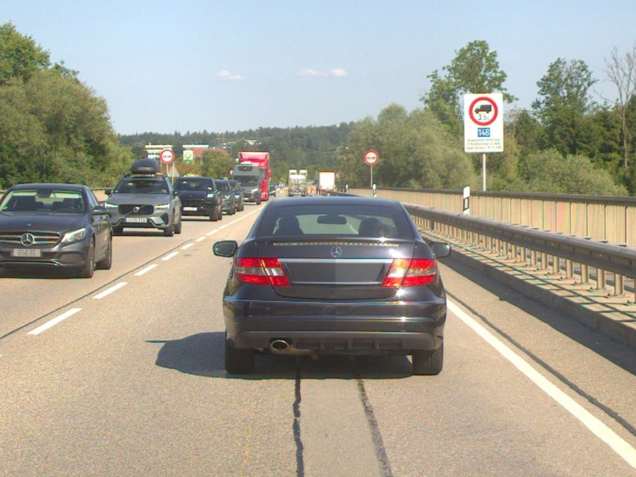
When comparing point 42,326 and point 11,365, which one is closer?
point 11,365

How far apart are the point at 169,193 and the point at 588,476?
4268 centimetres

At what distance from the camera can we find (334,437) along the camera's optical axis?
11374 millimetres

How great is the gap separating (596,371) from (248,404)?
140 inches

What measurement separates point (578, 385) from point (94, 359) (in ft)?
13.7

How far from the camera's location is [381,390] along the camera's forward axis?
14002 millimetres

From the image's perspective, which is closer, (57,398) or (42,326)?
(57,398)

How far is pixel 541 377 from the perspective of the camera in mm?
14878

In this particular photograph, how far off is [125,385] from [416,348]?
2.16 meters

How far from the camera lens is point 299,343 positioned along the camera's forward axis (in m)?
13.6

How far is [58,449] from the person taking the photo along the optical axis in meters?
10.8

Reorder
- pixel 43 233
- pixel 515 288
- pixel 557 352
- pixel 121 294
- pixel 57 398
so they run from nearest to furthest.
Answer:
1. pixel 57 398
2. pixel 557 352
3. pixel 121 294
4. pixel 515 288
5. pixel 43 233

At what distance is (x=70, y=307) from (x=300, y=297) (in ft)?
28.8

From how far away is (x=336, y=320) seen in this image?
13.6 m

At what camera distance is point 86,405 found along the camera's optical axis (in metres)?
13.0

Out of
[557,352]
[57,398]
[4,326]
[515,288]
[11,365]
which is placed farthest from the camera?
[515,288]

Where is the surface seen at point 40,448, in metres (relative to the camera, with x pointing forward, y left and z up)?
(10.85, 1.55, -1.17)

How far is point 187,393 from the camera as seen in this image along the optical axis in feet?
45.0

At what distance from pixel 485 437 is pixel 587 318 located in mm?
9328

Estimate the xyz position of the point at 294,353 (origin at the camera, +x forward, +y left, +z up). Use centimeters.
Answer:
(1376, 17, -81)

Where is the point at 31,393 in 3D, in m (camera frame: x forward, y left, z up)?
(13.54, 2.00, -1.07)

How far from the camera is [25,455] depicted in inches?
422

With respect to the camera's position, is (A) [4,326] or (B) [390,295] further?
(A) [4,326]
